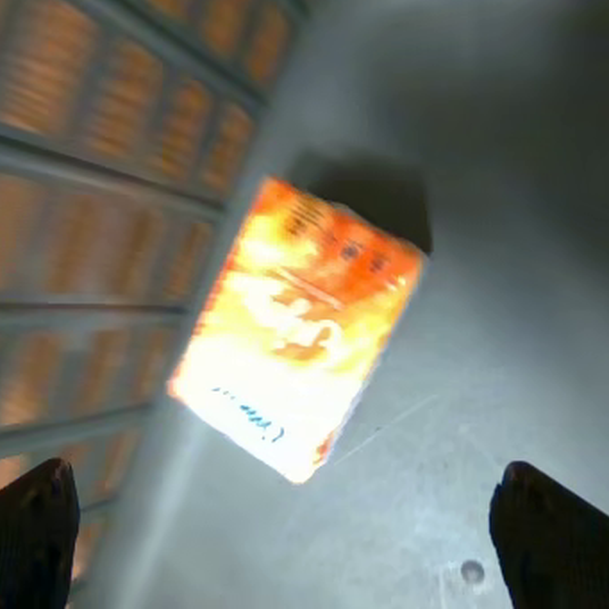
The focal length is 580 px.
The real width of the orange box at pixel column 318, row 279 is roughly 4.9 centimeters.
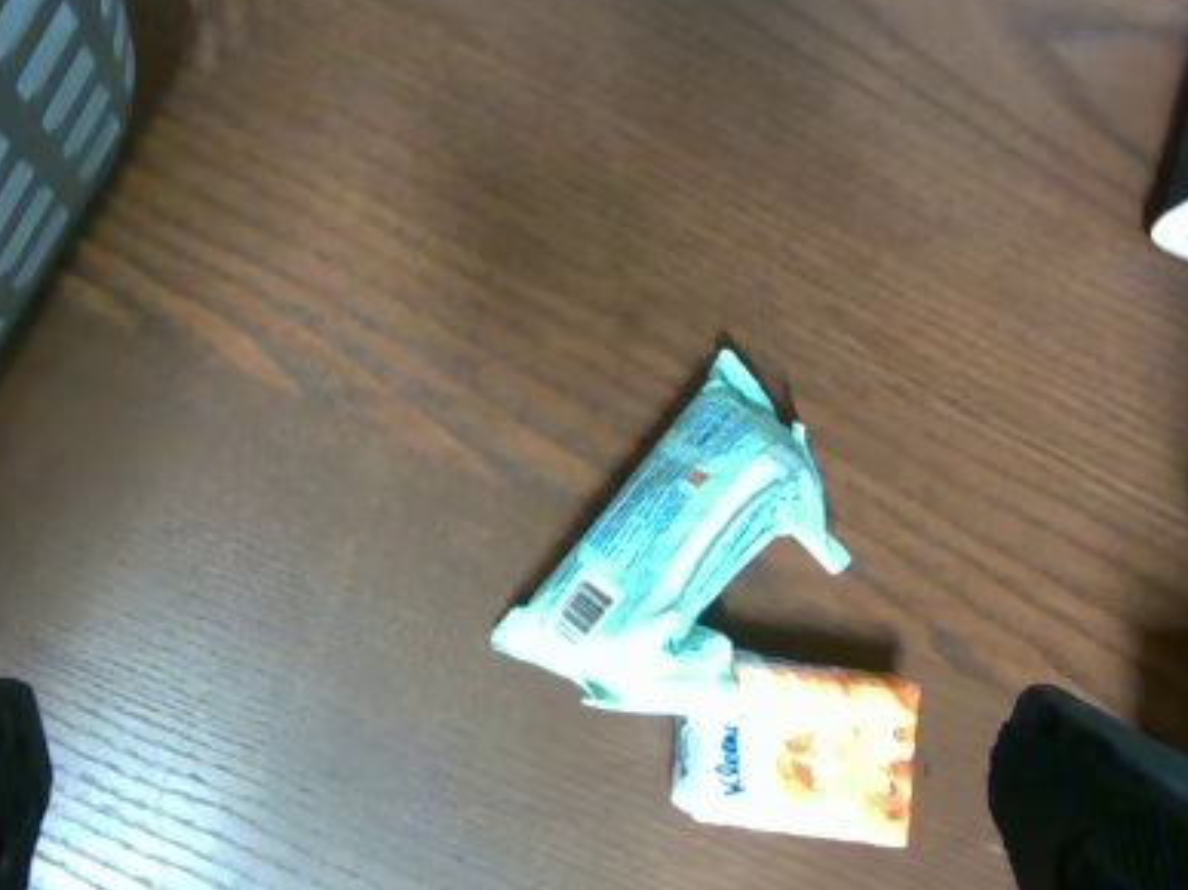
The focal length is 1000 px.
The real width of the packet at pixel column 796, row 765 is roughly 7.8 centimeters.
